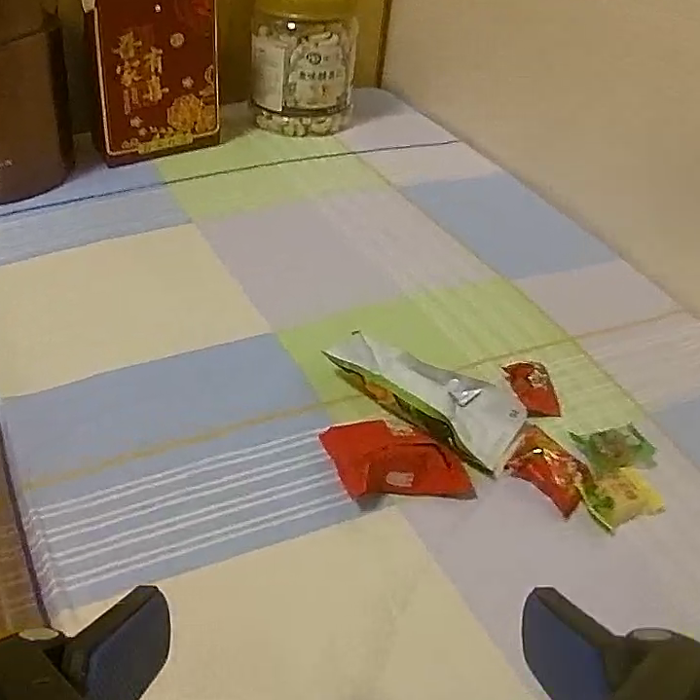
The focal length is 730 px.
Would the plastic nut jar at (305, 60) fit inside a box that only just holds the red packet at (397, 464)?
no
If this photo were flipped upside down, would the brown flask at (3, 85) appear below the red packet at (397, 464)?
yes
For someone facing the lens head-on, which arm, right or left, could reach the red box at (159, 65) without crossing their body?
right
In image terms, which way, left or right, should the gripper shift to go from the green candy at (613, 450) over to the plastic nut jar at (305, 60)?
left
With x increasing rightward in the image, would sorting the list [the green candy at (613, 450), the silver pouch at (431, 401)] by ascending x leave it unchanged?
no
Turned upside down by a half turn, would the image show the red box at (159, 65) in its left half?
no
